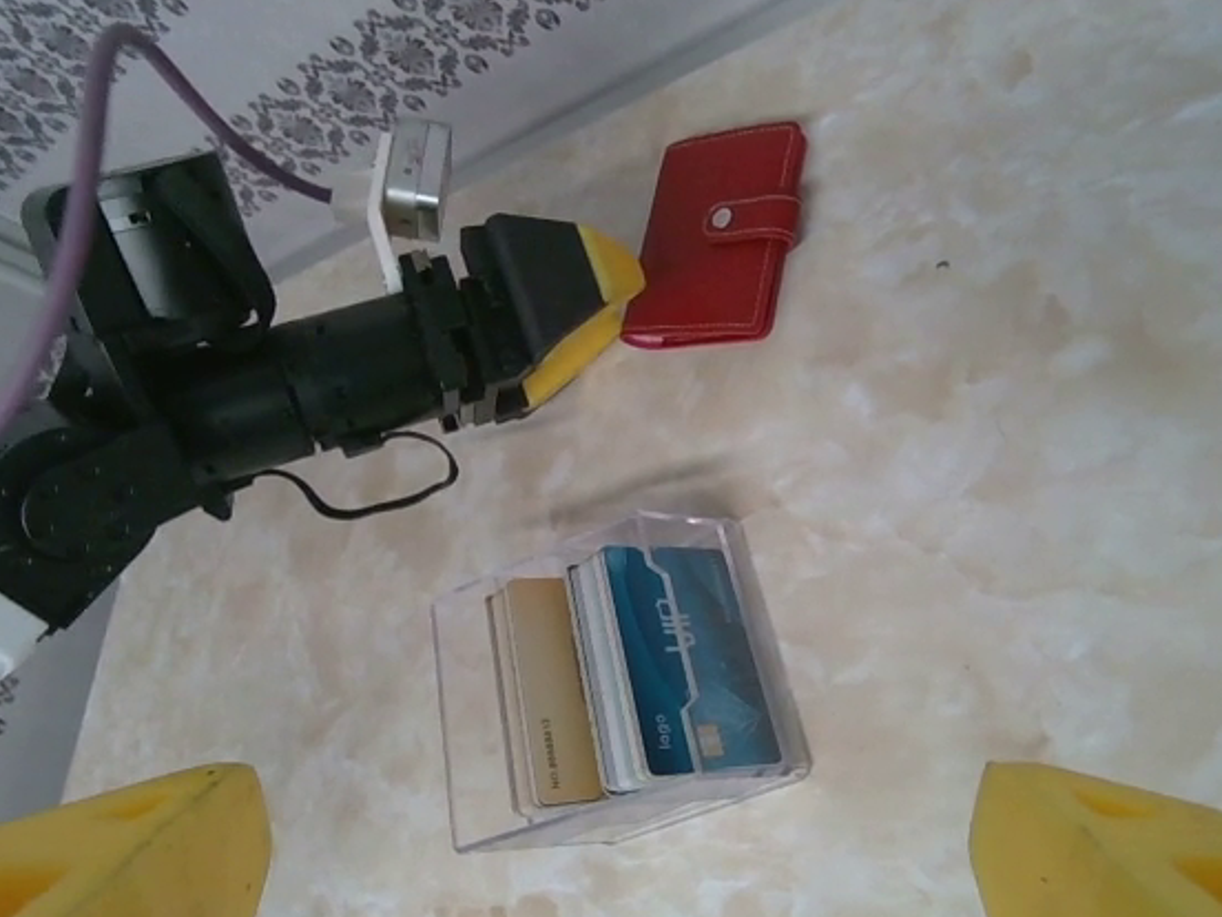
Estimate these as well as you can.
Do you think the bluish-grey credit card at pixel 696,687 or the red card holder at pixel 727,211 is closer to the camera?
bluish-grey credit card
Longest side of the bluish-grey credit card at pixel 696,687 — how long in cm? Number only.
8.4
